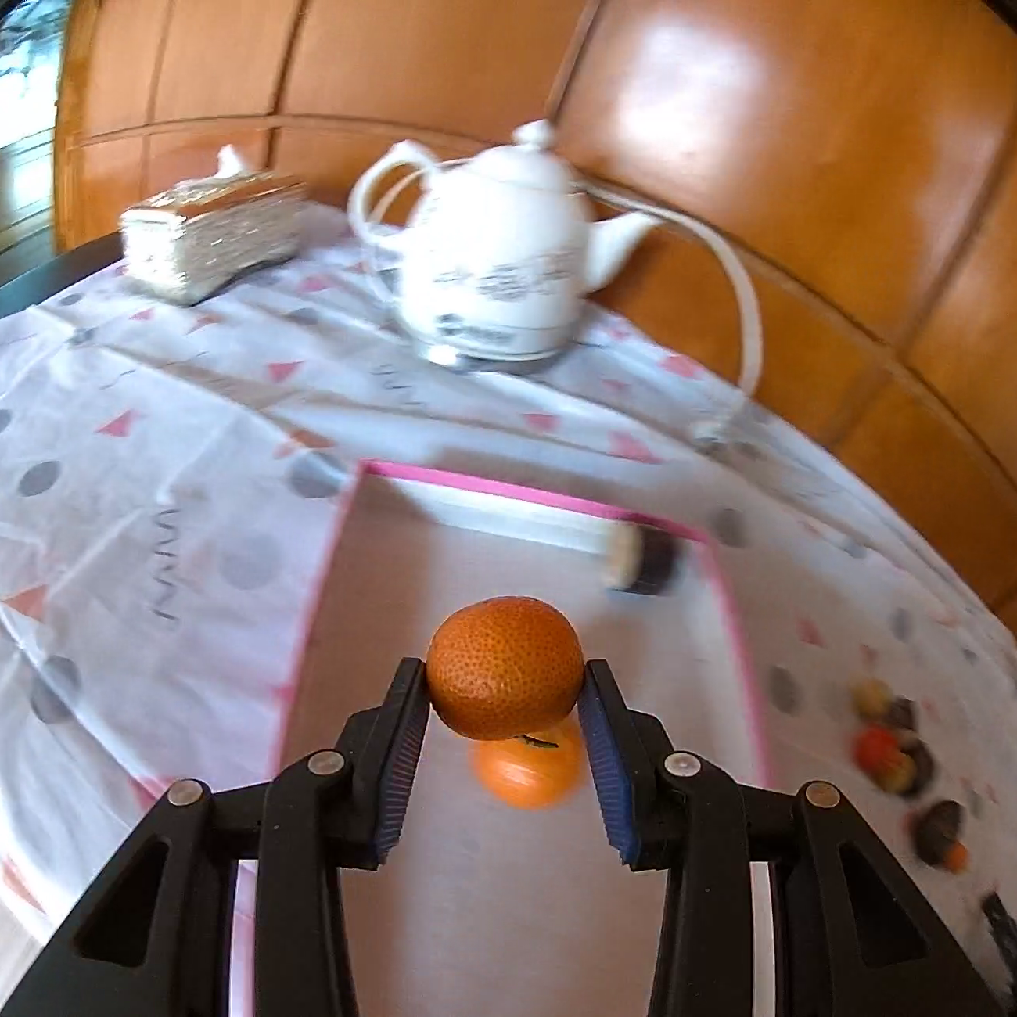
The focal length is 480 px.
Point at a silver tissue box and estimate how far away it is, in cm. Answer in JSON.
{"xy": [190, 238], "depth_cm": 27.9}
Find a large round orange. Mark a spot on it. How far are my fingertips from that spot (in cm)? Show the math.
Where the fingertips would meet: at (500, 669), depth: about 13.1 cm
Large round orange: at (507, 658), depth: about 10.3 cm
Forward = object depth - fingertip depth = 10.3 - 13.1 = -2.8 cm
Right of the fingertips: about 0.2 cm
Down from the fingertips: about -1.0 cm
Total distance = sqrt(forward^2 + right^2 + down^2) = sqrt((-2.8)^2 + 0.2^2 + (-1.0)^2) = 3.0 cm
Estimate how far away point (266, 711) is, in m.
0.158
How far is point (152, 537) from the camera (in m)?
0.187
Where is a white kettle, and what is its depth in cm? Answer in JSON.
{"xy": [503, 249], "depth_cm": 27.8}
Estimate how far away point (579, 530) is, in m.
0.242
